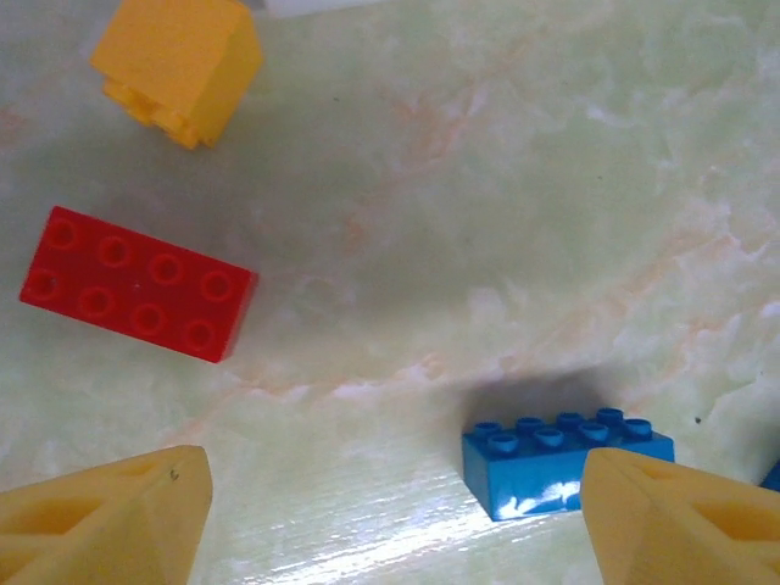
If the wrist camera were aimed at the red two-by-four, which way should it pan to aim at the blue brick at pixel (x=567, y=463), right or left? right
Suppose the yellow brick at pixel (x=177, y=67) gets packed so it sits right over the blue brick at pixel (x=567, y=463). In the photo, does the yellow brick at pixel (x=177, y=67) move left or right? right
To crop the red two-by-four out of the photo while keeping the blue brick at pixel (x=567, y=463), which edge should you trim from: bottom or top? top
